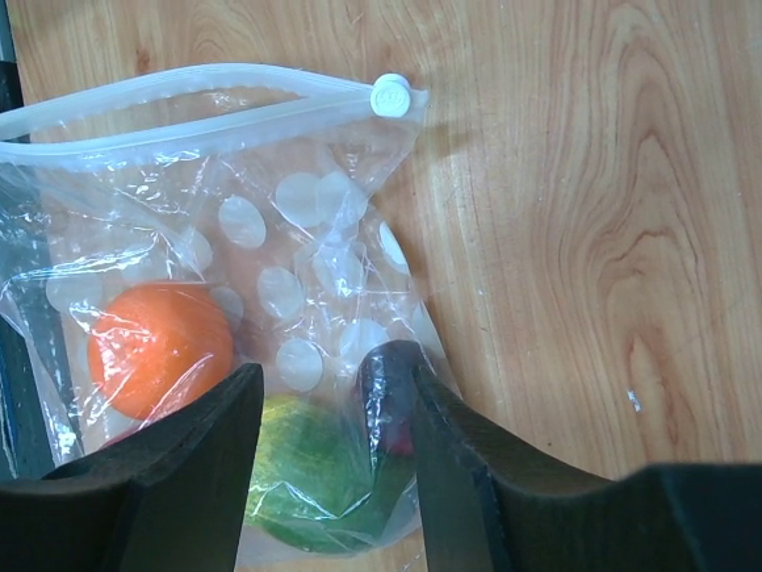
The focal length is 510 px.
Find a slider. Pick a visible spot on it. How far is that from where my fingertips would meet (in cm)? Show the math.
Where the fingertips would meet: at (333, 379), depth: about 14.9 cm
Slider: at (389, 95), depth: about 20.3 cm
Ahead = object depth - fingertip depth = 20.3 - 14.9 = 5.4 cm
Right of the fingertips: about 2.0 cm
Down from the fingertips: about -10.6 cm
Distance = sqrt(ahead^2 + right^2 + down^2) = sqrt(5.4^2 + 2.0^2 + (-10.6)^2) = 12.1 cm
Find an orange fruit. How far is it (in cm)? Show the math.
Pixel: (160, 349)
Opposite edges: (96, 387), (218, 306)
Apparent span = sqrt((218 - 96)^2 + (387 - 306)^2) = 146 px
Real span: about 7.4 cm
Depth = focal length * real span / apparent span = 510 * 7.4 / 146 = 25.8 cm
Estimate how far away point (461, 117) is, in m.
0.239
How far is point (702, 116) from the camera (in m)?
0.201
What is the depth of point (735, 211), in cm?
19.9
